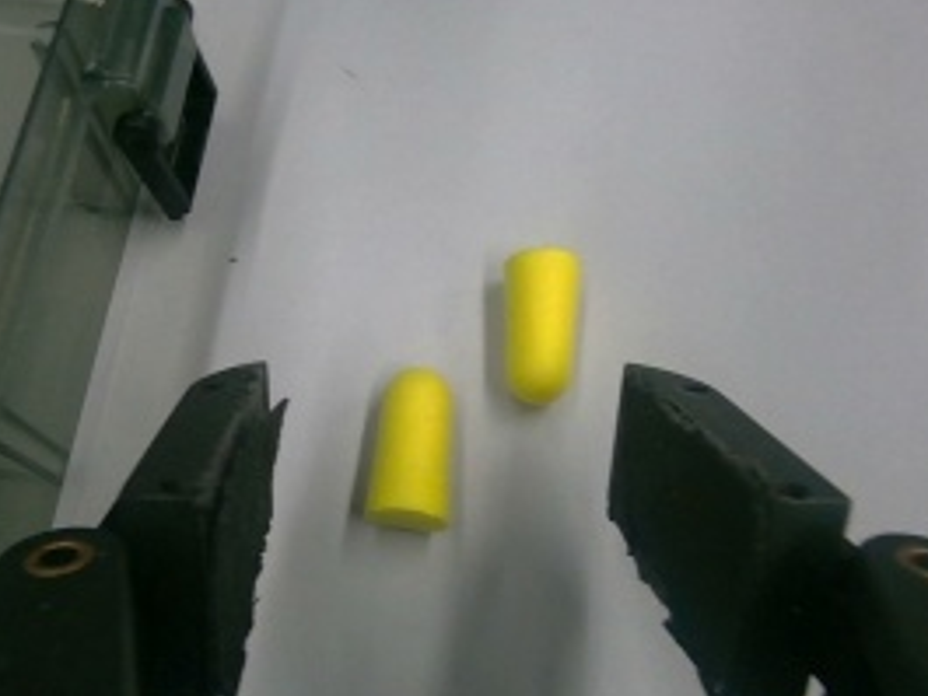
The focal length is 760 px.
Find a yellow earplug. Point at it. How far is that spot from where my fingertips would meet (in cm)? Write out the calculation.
Where the fingertips would meet: pixel (443, 425), depth ≈ 11.4 cm
Yellow earplug: pixel (407, 484), depth ≈ 10.9 cm
Ahead = object depth − fingertip depth = 10.9 − 11.4 = -0.5 cm
Right of the fingertips ≈ -0.5 cm
Down from the fingertips ≈ 0.8 cm
Distance = √(ahead² + right² + down²) = √((-0.5)² + (-0.5)² + 0.8²) = 1.1 cm
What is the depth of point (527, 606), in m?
0.116
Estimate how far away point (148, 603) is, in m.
0.068
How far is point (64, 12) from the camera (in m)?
0.100
